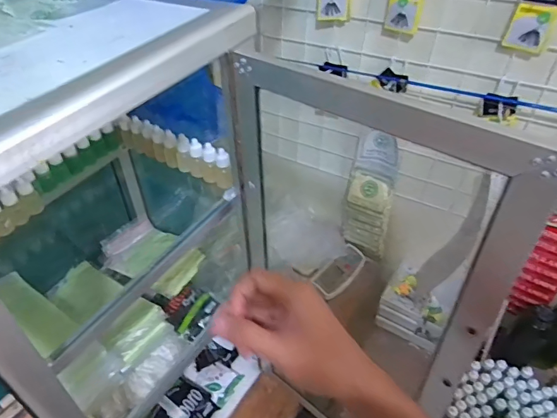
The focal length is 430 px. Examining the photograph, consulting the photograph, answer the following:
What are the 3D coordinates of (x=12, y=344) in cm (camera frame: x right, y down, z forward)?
(-20.3, 10.3, 30.8)

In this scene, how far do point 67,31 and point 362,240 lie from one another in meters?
0.790

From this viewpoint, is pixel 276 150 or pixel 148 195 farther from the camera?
pixel 276 150

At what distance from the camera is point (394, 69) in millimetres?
786

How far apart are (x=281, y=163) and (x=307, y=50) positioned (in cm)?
29.3

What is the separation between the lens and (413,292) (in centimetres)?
100.2

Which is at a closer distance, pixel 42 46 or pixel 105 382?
pixel 42 46

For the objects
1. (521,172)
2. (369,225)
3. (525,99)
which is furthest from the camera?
(369,225)

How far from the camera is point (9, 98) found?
0.292 meters

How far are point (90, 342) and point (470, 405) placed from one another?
0.717 meters

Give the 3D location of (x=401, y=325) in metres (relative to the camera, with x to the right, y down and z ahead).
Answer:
(0.263, 0.257, 0.992)

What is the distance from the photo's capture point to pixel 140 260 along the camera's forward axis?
28.87 inches

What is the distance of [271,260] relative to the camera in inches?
37.90

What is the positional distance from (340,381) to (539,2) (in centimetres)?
59.0

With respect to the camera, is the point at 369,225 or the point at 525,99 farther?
the point at 369,225

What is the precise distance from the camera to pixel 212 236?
3.147ft

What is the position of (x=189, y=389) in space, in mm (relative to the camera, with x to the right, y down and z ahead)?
(-159, 313, 741)

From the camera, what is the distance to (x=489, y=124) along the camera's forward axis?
0.754m

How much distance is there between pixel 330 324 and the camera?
37.7 cm

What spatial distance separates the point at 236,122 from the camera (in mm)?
469

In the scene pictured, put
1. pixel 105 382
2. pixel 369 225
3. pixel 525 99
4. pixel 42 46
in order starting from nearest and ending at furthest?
pixel 42 46, pixel 105 382, pixel 525 99, pixel 369 225

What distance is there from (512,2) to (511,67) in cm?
9.8

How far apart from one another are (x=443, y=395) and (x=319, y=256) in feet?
1.721
